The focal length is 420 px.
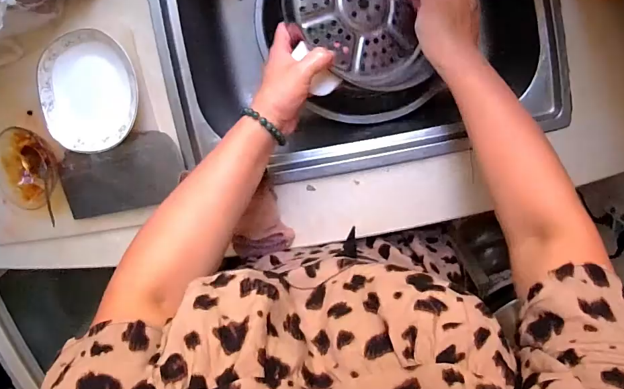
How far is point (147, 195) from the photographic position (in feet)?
1.773

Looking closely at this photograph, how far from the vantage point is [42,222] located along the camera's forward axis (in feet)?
1.880

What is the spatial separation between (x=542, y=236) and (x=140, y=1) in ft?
1.706

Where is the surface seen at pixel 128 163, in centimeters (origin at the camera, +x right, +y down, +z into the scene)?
(-25.0, -3.6, 52.7)

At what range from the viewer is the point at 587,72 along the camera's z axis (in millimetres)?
474

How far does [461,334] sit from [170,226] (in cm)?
26.0

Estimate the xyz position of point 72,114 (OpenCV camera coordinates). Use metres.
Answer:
(-0.324, -0.098, 0.485)

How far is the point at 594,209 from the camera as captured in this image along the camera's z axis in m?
0.818

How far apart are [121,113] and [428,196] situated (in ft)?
1.352

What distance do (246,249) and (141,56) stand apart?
0.292m

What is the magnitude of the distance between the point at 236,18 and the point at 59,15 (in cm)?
28.5

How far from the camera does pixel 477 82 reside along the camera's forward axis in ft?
1.280

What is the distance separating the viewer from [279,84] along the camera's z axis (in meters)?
0.390

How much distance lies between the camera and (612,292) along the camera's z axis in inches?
9.14

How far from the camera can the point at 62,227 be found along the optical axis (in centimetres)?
57.1

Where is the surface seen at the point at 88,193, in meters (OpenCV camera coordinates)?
(-0.329, 0.009, 0.550)

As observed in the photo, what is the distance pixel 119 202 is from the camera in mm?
550

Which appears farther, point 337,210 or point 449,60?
point 337,210

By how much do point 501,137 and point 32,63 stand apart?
62.6 cm
